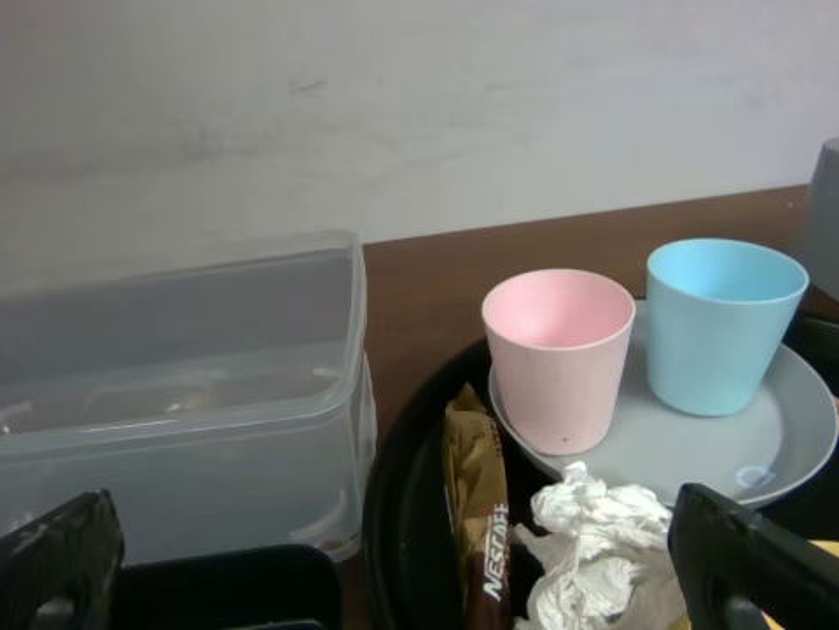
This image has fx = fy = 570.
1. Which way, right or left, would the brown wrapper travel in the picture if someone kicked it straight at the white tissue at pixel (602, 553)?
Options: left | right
right
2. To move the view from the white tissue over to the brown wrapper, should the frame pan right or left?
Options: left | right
left
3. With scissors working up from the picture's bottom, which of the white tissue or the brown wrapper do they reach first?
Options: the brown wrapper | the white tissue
the white tissue
